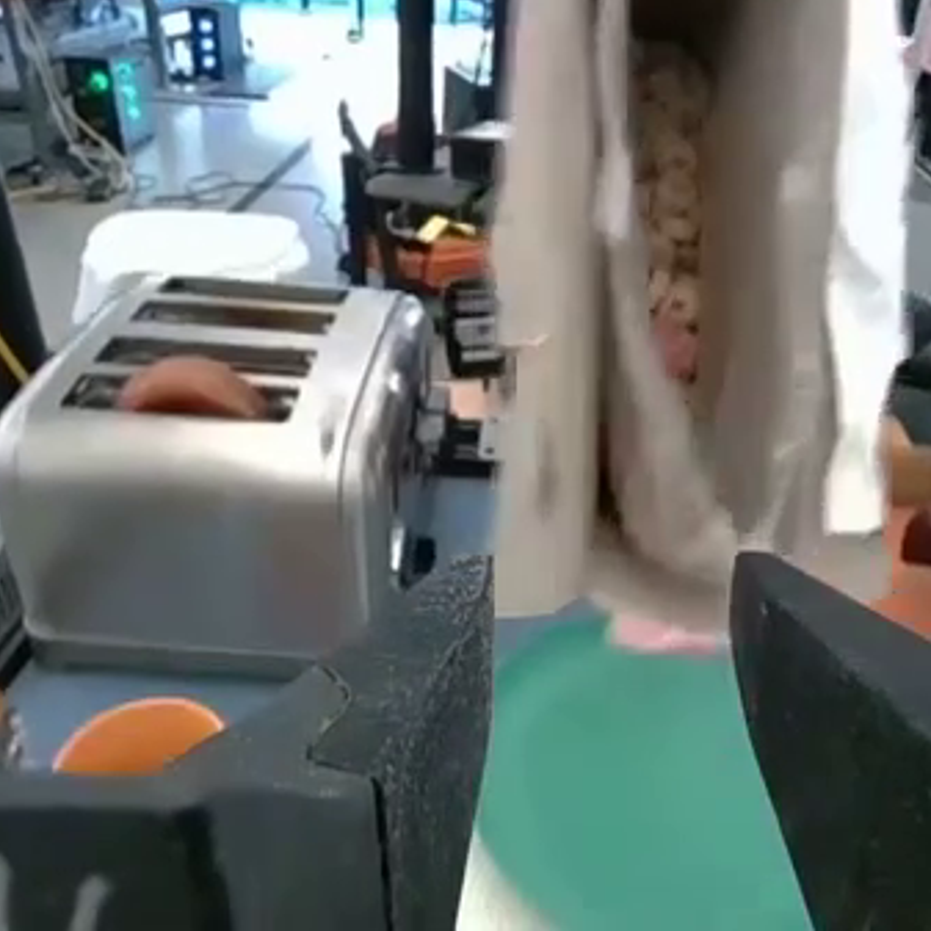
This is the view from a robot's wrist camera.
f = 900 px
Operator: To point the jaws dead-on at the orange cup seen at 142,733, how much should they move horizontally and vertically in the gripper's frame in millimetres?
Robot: 217 mm to the left and 239 mm down in the gripper's own frame.
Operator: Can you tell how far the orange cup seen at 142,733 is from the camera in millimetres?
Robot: Estimated at 454 mm.
